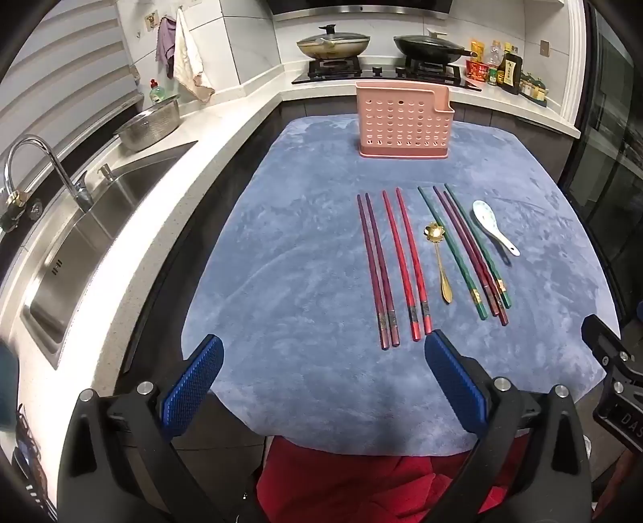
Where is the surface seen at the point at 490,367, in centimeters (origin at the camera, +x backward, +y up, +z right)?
(-20.2, -11.3, 18.0)

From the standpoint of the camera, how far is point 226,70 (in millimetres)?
648

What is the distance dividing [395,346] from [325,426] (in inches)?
4.32

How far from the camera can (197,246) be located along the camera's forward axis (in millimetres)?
402

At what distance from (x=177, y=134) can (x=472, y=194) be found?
805mm

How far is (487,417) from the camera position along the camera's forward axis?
0.052 metres

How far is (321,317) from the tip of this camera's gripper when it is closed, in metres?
0.143

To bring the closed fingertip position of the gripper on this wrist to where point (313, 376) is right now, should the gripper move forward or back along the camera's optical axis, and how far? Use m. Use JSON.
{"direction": "forward", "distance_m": 0.101}

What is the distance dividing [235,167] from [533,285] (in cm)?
62.4

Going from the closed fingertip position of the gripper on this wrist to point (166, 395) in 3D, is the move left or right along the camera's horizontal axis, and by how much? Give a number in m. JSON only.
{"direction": "left", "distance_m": 0.051}

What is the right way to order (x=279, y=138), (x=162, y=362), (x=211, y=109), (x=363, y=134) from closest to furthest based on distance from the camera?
(x=162, y=362), (x=363, y=134), (x=279, y=138), (x=211, y=109)

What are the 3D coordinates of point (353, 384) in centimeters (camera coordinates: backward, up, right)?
(-22.2, -12.1, 3.1)

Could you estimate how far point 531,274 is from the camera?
0.835 ft

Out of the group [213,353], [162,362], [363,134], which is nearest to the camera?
[213,353]

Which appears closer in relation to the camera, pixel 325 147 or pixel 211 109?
pixel 325 147

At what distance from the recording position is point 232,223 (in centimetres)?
38.6

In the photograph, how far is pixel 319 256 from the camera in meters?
0.321

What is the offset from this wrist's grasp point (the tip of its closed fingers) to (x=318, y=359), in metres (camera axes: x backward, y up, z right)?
(-0.112, -0.067, -0.004)

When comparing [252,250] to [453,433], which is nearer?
[453,433]

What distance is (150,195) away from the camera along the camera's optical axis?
0.373m

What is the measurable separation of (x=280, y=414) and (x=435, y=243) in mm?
284

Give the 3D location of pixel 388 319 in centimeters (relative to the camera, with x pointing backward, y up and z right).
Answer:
(-25.9, -6.4, 7.2)

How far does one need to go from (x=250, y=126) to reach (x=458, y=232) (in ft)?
1.783

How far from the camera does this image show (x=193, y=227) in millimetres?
389

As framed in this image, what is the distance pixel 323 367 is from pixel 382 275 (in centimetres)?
12.7

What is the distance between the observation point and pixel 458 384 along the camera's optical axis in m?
0.072

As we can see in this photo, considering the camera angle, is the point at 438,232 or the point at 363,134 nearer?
the point at 438,232
